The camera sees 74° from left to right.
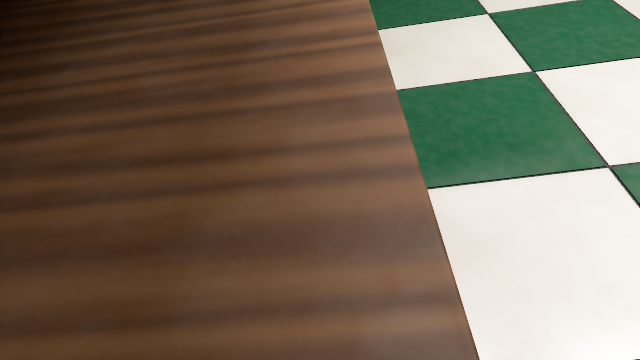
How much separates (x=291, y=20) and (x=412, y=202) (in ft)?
1.142

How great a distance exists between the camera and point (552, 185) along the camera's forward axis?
4.377 feet

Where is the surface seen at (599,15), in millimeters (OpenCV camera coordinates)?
(1350, -794, 2054)

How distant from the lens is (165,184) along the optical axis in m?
0.348

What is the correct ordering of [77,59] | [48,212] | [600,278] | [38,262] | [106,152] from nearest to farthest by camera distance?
[38,262]
[48,212]
[106,152]
[77,59]
[600,278]

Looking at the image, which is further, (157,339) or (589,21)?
(589,21)

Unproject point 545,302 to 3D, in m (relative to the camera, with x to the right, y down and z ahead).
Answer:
(0.565, 0.307, 1.066)

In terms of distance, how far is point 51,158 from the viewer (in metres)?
0.397

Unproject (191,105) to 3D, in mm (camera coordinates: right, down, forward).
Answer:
(-130, -75, 431)

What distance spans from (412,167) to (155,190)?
205mm

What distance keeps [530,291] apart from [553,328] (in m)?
0.103

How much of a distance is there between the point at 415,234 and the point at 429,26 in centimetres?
216.7

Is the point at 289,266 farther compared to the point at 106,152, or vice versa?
the point at 106,152

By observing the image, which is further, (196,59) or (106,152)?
(196,59)

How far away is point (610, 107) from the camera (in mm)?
1562

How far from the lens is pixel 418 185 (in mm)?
308

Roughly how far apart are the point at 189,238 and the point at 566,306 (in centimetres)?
106.2

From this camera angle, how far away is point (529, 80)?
5.745 feet

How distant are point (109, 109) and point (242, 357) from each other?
12.88 inches

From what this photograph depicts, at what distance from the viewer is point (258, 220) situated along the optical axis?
305 mm

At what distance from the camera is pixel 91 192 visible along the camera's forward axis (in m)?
0.353

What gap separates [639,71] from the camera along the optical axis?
1693mm

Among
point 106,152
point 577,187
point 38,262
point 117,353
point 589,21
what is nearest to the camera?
point 117,353
